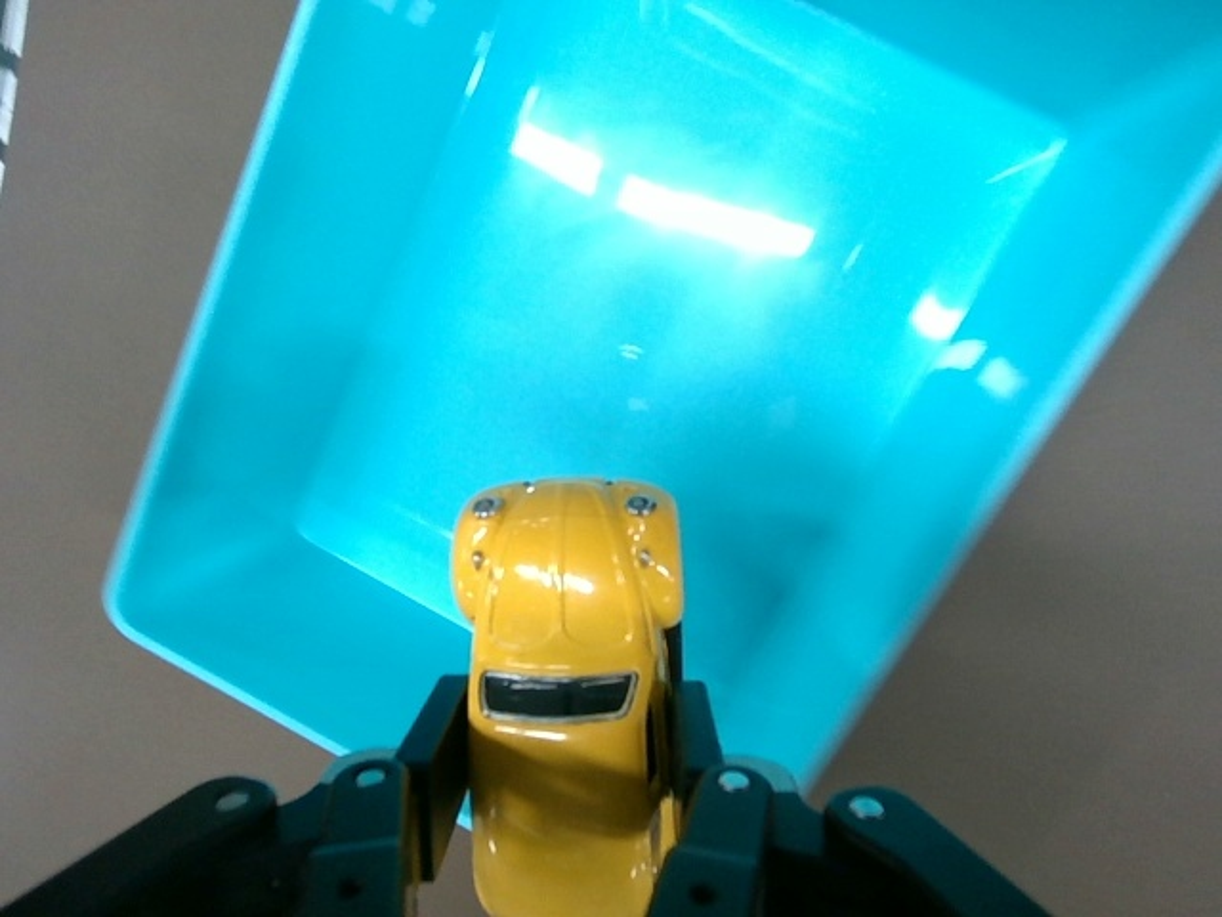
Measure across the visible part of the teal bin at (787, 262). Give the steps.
Real size ~ 28.0 cm
Edge pixels: (172, 388), (1075, 388)
Size in pixels = 1075 - 172 = 903 px
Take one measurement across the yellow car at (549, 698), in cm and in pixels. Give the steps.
Real size ~ 3.8 cm
Edge pixels: (470, 698), (665, 698)
Size in pixels = 665 - 470 = 195 px
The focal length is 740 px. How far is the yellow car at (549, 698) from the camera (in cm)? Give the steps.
Depth = focal length * real size / size in pixels = 740 * 3.8 / 195 = 14.4 cm
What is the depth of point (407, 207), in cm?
31.3
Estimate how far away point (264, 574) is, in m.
0.321
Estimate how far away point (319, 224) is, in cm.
26.9
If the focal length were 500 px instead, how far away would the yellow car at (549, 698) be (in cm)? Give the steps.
Depth = focal length * real size / size in pixels = 500 * 3.8 / 195 = 9.7 cm
